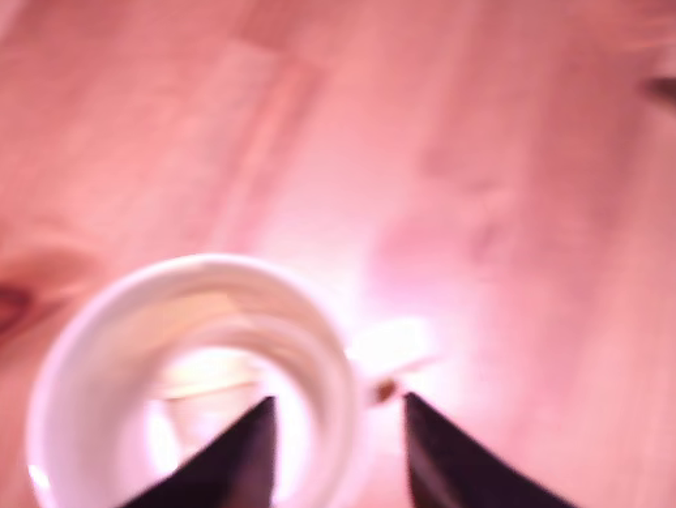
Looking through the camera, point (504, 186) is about 25.3cm away.
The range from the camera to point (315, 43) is 26.6cm.
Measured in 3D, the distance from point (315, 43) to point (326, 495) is 19.4cm.
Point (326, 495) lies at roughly 14.7cm from the camera.
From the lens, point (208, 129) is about 24.9cm away.
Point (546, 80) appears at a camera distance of 27.0cm.
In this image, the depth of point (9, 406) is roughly 20.9cm.
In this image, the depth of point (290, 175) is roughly 24.6cm.
